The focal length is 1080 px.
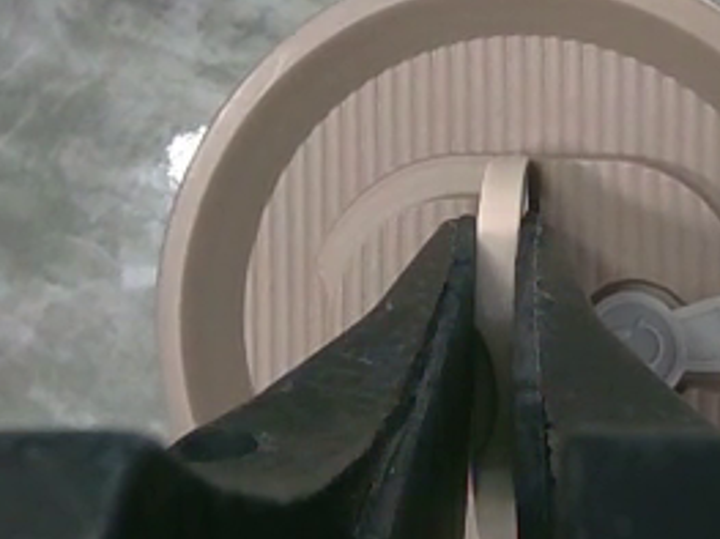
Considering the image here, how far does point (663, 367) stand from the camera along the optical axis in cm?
15.8

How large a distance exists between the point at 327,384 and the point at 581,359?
22mm

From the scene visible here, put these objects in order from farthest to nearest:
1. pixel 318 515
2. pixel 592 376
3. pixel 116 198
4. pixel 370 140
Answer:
pixel 116 198 → pixel 370 140 → pixel 592 376 → pixel 318 515

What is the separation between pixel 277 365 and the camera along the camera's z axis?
18.2cm

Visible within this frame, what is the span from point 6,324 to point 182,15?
3.48 inches

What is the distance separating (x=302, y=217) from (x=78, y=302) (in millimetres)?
118

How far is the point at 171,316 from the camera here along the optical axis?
0.179 m

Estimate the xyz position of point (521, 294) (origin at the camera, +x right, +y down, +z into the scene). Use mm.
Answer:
(18, 3, 120)

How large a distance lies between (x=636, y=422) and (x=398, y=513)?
0.81 inches

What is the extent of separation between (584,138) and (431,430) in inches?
3.27

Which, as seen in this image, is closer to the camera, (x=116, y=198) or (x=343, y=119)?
(x=343, y=119)

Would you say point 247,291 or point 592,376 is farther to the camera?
point 247,291

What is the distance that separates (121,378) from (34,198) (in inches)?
1.94

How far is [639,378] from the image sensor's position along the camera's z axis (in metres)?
0.091

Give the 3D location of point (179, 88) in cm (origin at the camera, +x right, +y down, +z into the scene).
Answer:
(-4.2, -4.3, 26.2)

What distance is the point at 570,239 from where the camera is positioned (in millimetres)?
162

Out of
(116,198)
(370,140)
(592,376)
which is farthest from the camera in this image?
(116,198)

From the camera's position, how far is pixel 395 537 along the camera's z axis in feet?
0.226

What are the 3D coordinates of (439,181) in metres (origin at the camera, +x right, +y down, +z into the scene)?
(0.012, -0.013, 0.165)

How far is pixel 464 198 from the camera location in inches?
6.47

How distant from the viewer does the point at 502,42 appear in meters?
0.161

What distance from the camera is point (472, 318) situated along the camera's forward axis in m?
0.121

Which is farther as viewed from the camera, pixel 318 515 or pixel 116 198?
pixel 116 198
